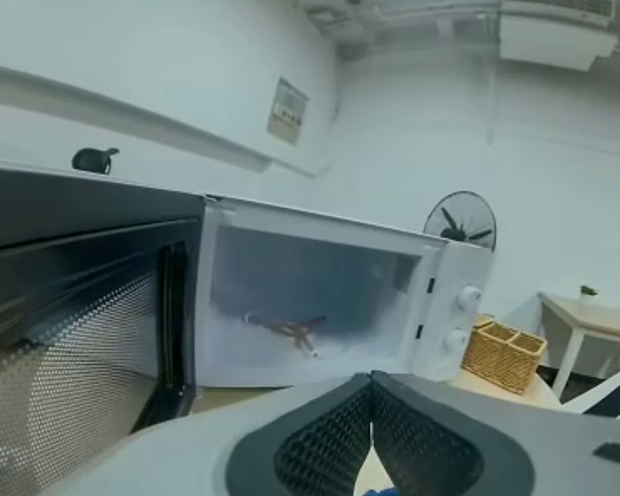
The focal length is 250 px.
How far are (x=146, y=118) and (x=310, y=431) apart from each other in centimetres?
209.1

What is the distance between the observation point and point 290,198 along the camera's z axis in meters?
2.794

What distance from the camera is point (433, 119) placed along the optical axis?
2188 mm

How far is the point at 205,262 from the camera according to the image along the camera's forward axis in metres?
0.279

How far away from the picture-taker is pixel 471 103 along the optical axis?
6.399 feet

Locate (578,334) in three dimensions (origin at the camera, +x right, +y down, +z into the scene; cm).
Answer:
(139.0, 47.4, 84.0)

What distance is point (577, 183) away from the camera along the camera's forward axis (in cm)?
140.6

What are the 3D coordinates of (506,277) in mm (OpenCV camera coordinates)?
(1696, 263, 1787)

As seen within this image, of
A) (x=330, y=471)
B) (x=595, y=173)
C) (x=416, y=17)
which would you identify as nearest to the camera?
(x=330, y=471)

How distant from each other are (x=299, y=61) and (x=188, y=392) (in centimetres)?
287.6

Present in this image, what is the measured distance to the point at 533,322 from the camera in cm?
162.8

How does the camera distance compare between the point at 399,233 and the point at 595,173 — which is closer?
the point at 399,233

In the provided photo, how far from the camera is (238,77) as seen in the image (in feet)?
6.185

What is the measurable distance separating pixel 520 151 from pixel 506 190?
1.296ft

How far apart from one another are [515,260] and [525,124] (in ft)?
4.222

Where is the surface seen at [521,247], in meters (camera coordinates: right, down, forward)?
(1.808, -0.009, 1.715)

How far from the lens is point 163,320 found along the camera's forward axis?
0.223 meters

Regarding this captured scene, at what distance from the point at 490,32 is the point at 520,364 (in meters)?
3.034

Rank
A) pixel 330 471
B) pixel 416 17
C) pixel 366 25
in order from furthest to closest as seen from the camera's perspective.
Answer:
pixel 366 25 → pixel 416 17 → pixel 330 471

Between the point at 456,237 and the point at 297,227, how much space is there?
1879mm

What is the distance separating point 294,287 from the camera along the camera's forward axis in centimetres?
54.9

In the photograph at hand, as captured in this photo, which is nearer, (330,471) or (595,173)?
(330,471)
